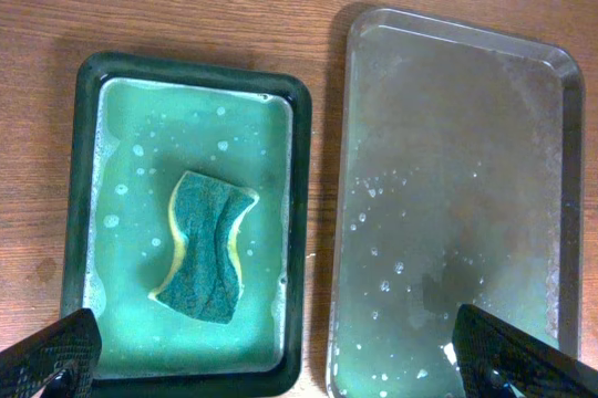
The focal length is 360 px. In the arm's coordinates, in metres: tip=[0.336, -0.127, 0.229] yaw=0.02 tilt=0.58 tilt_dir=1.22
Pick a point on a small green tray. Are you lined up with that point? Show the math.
Small green tray: pixel (298, 221)
Where the gripper would land: (220, 258)
Offset right in the image: about 0.070 m
Offset up in the image: about 0.032 m
Image right, in the arm's axes = (cos(yaw), sin(yaw)) = (cos(0.02), sin(0.02)) = (1.000, 0.020)
Image up, in the arm's axes = (-sin(yaw), cos(yaw)) = (-0.020, 1.000)
Move = offset right * image right + offset up * image up = 0.070 * (1.000, 0.020) + 0.032 * (-0.020, 1.000) = (0.069, 0.033) m
New position = tip + move = (0.336, -0.127) + (0.069, 0.033) = (0.405, -0.094) m
Distance to move = sqrt(0.069^2 + 0.033^2) = 0.076 m
Lined up (within 0.02 m)? 0.076 >= 0.02, so no
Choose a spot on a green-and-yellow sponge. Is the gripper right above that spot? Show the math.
Green-and-yellow sponge: pixel (205, 247)
Where the gripper would land: (220, 258)
Offset right in the image: about -0.013 m
Offset up in the image: about 0.009 m
Image right, in the arm's axes = (cos(yaw), sin(yaw)) = (cos(0.02), sin(0.02)) = (1.000, 0.020)
Image up, in the arm's axes = (-sin(yaw), cos(yaw)) = (-0.020, 1.000)
Move = offset right * image right + offset up * image up = -0.013 * (1.000, 0.020) + 0.009 * (-0.020, 1.000) = (-0.013, 0.009) m
New position = tip + move = (0.336, -0.127) + (-0.013, 0.009) = (0.323, -0.118) m
Distance to move = sqrt((-0.013)^2 + 0.009^2) = 0.016 m
Lined up (within 0.02 m)? 0.016 < 0.02, so yes
